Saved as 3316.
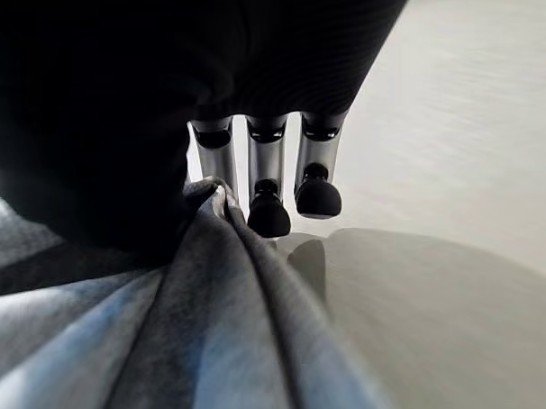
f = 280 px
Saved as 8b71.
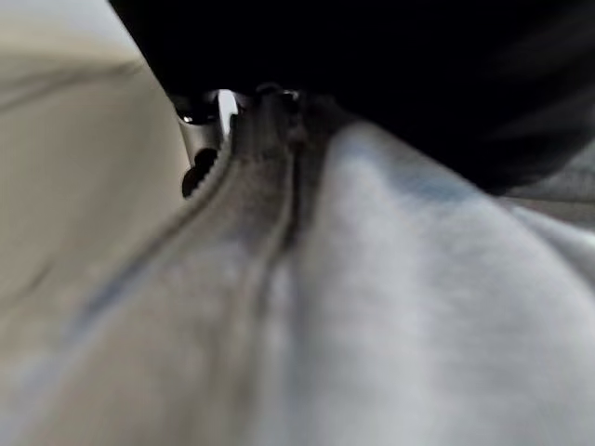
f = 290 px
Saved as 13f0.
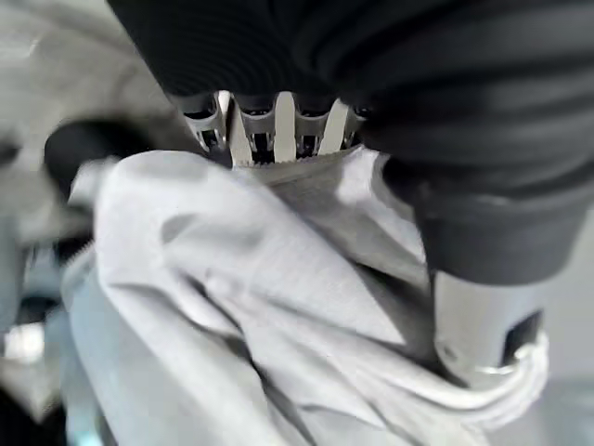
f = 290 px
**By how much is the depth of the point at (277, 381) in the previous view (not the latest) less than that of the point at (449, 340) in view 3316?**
2.7in

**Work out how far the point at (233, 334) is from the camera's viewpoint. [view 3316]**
2.7in

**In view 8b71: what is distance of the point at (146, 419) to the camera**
2.6in

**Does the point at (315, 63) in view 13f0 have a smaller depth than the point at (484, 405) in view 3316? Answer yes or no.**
Yes

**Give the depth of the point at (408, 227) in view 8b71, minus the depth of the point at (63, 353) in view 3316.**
1.2in

